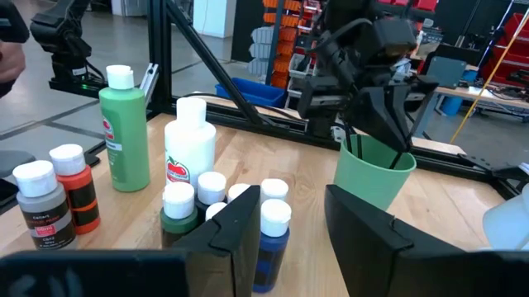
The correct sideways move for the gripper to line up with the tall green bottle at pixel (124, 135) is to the left.
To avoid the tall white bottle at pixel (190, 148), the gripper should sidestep right.
